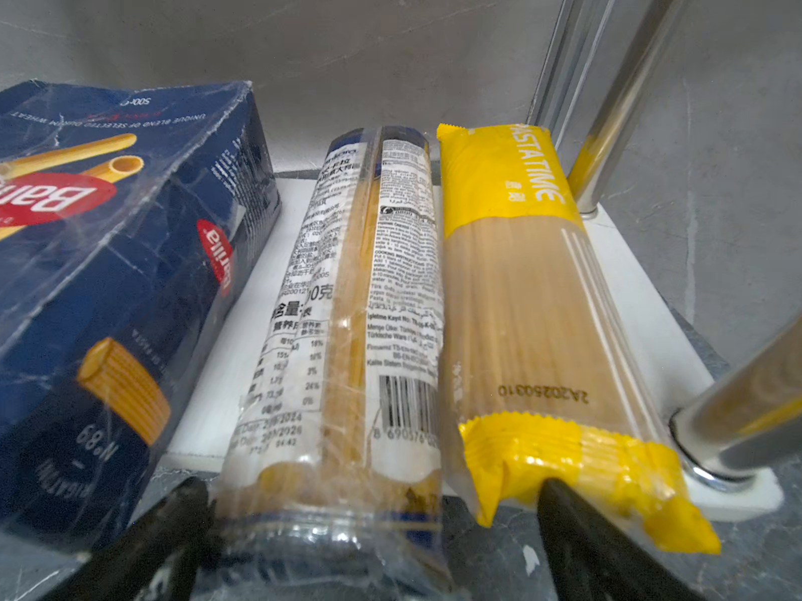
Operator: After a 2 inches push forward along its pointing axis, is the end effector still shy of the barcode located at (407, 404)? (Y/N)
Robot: N
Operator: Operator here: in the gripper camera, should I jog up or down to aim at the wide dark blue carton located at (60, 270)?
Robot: Needs to go up.
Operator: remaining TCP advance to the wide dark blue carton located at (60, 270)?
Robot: Around 1.2 inches forward.
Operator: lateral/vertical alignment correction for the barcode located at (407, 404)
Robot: Just 0.4 inches right and 0.4 inches up.
